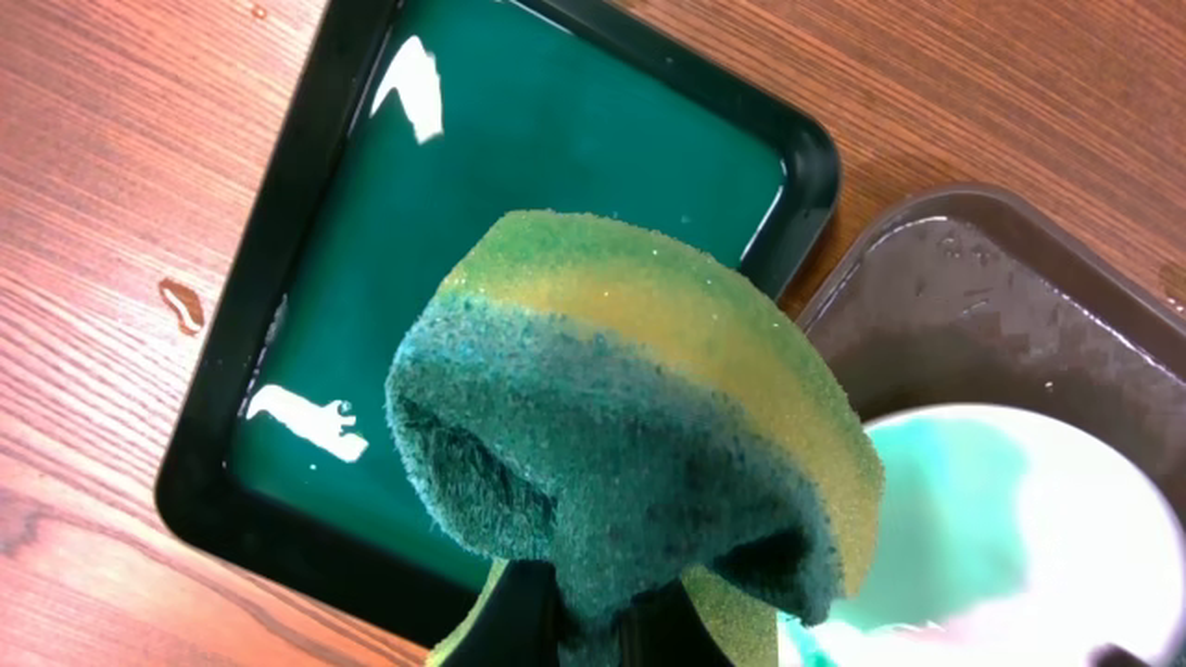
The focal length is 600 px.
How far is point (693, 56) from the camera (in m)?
0.210
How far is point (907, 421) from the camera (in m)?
0.266
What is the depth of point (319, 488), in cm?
29.0
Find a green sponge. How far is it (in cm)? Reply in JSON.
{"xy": [632, 441], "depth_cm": 6.9}
